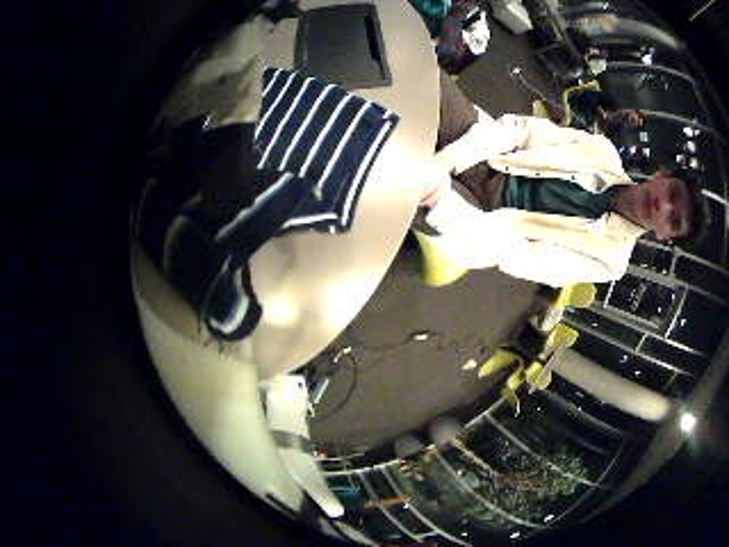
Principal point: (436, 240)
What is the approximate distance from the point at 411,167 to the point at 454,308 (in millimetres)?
1400

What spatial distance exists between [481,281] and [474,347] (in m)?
0.896

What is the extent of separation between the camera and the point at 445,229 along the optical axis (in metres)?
0.417

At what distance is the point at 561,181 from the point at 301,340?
0.678 meters

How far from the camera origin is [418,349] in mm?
1319

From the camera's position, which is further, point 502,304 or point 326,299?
point 502,304

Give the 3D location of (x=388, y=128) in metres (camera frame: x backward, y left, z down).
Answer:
(-0.201, 0.066, -0.152)

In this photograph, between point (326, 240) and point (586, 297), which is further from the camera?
point (586, 297)

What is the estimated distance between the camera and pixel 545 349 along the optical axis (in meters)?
2.252

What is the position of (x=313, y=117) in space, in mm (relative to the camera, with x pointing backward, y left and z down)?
(-145, 148, -147)

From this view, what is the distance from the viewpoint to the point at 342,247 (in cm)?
20.6

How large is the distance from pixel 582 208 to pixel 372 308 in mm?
1173

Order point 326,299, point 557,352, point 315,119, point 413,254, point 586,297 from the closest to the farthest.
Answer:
point 315,119 < point 326,299 < point 413,254 < point 557,352 < point 586,297

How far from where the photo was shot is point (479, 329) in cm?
173.0

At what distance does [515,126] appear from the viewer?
430 mm

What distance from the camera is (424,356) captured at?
4.533 feet

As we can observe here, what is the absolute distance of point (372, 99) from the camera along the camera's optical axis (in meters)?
0.181

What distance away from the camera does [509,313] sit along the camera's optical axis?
201.3 cm

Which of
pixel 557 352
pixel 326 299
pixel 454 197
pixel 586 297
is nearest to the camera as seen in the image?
pixel 326 299

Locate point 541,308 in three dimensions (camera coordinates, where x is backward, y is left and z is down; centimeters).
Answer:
(-267.3, -187.1, 122.6)

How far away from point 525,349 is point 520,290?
1.012 meters

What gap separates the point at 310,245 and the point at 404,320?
1156 millimetres

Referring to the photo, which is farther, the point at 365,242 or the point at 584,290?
the point at 584,290
